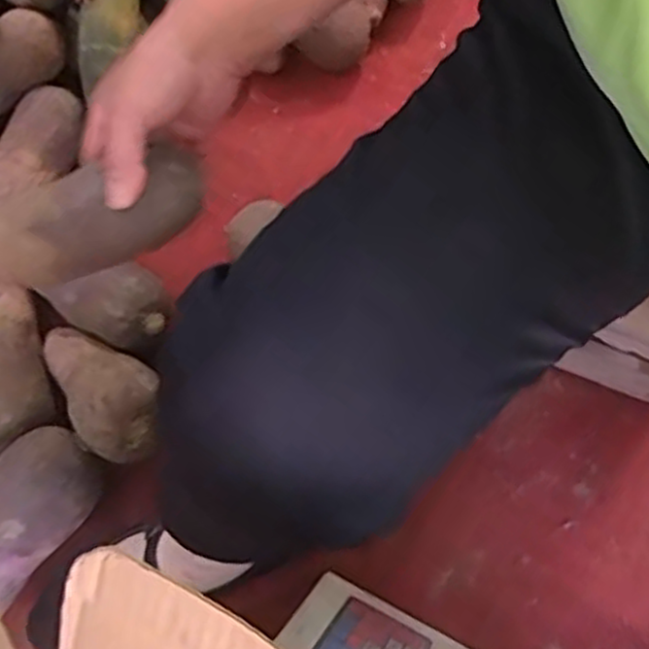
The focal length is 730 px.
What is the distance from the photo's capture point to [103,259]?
505 millimetres

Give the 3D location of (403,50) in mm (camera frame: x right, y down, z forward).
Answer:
(98, -318, 848)

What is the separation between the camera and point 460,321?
0.939 feet

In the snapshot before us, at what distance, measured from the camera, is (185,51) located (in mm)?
453

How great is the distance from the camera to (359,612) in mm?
599

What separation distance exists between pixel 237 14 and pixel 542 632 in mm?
521

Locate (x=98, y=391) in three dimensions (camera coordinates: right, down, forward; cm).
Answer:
(-18.3, 5.7, 66.4)

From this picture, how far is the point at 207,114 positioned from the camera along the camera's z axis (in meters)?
0.499

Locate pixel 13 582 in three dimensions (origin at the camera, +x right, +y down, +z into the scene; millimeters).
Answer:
(-245, 211, 651)

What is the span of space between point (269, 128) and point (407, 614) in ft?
1.750

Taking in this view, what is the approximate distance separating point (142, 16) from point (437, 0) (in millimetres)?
329

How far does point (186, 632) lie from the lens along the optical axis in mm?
230

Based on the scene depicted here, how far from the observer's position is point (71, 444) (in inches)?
25.71

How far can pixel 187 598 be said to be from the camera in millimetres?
226

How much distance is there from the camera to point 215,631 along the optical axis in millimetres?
224

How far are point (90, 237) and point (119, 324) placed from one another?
0.684 feet
